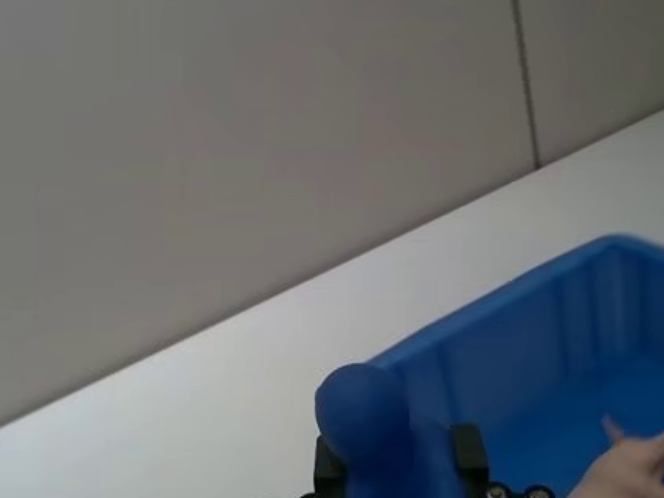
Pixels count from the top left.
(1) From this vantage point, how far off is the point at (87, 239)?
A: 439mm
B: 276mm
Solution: A
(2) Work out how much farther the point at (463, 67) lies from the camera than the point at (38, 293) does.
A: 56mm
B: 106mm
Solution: B
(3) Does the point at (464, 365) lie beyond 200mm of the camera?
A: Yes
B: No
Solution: A
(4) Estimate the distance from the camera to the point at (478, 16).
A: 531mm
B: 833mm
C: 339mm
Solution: A
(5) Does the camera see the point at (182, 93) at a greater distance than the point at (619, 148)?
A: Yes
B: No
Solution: B
